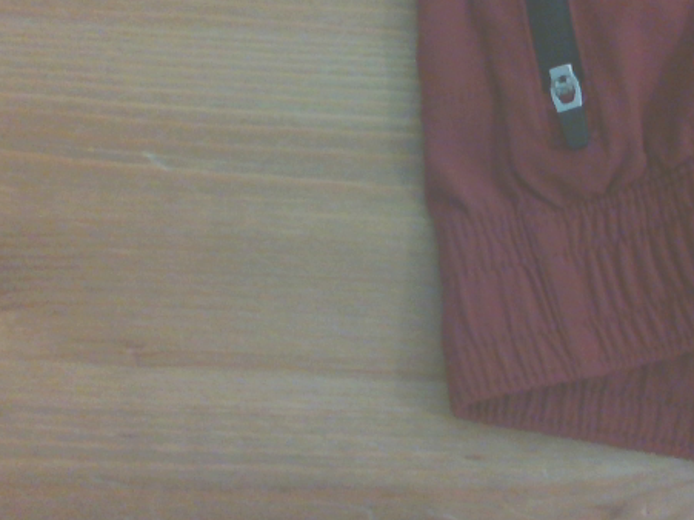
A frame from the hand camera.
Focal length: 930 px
Distance, the point at (x=557, y=439) to the point at (x=563, y=154) in metres? Round it.
=> 0.07 metres
What's the straight distance from the point at (x=614, y=86) over to the point at (x=2, y=479) in metres? Round it.
=> 0.18 metres
Need depth of the point at (x=2, y=479) from the camera. (in metres) Round it.
=> 0.24 metres
If I drew a straight line from the point at (x=451, y=219) to the point at (x=82, y=240), how long would it be in metres? Round it.
=> 0.10 metres
